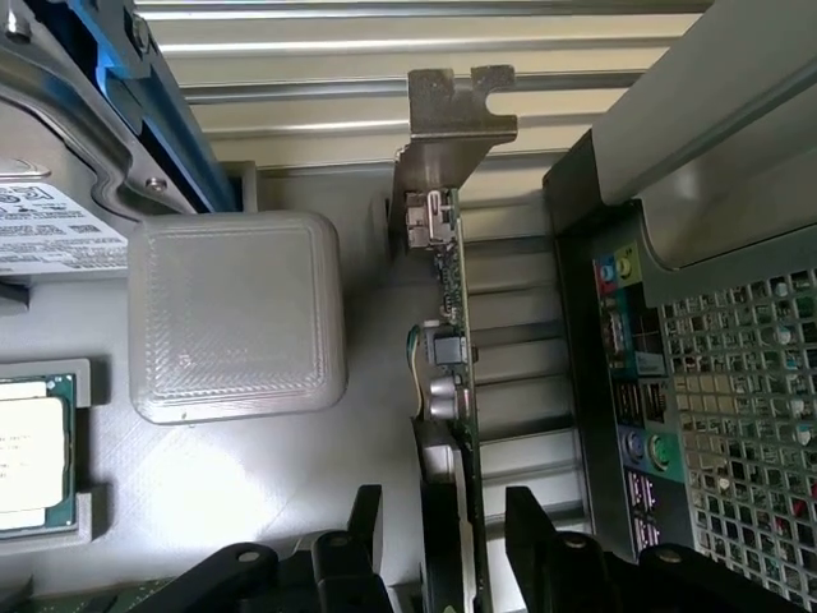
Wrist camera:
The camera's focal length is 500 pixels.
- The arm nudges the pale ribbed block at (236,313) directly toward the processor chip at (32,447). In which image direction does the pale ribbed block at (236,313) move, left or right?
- left
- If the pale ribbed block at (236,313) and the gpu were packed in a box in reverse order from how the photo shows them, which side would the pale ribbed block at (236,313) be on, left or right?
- right
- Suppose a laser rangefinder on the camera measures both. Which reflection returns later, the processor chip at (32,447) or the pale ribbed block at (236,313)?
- the processor chip
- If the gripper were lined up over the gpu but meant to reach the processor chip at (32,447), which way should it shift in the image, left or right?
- left
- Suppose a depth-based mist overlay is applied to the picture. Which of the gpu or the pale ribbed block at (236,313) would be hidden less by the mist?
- the pale ribbed block
